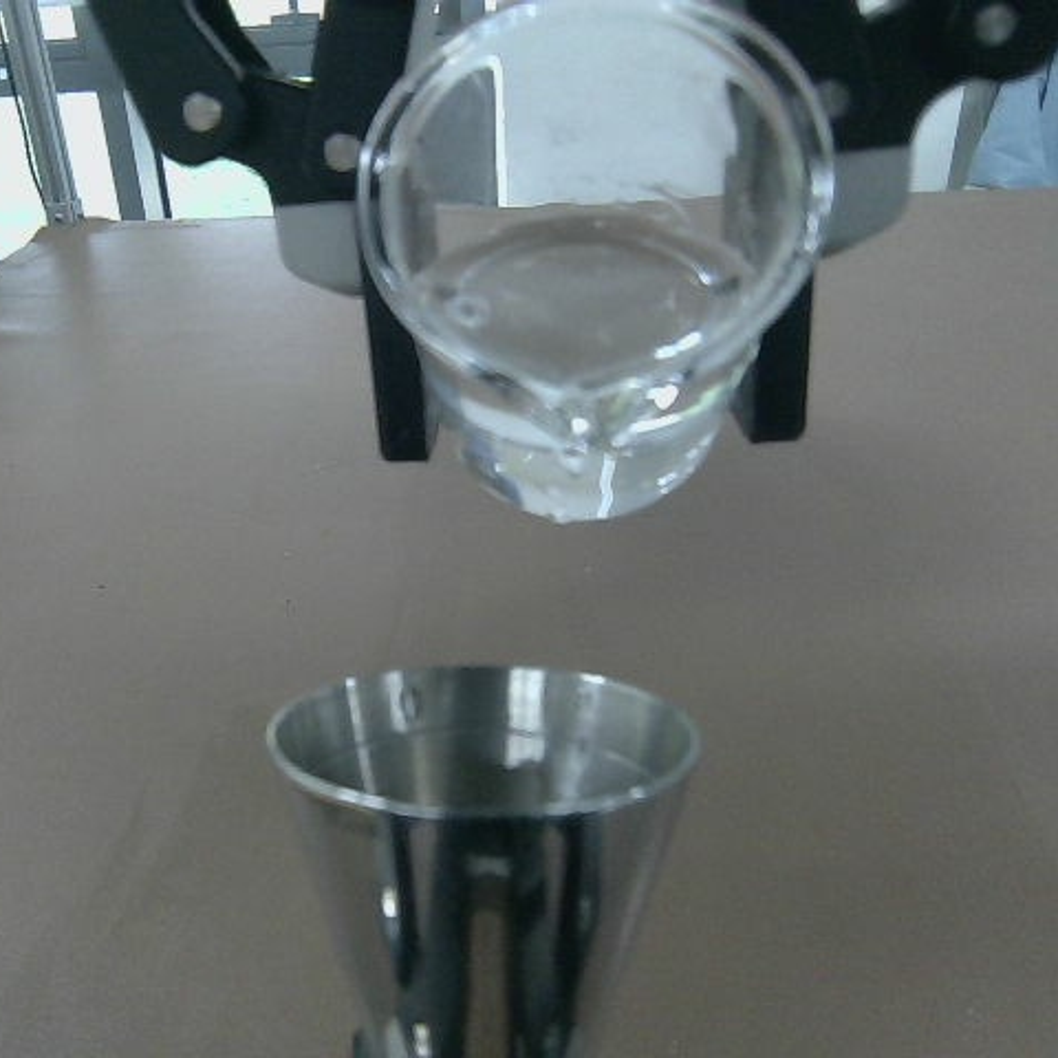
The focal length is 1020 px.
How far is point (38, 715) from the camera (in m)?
0.418
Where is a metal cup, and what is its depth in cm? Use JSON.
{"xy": [481, 893], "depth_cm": 13.7}
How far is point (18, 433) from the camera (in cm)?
67.7
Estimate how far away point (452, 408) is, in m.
0.127
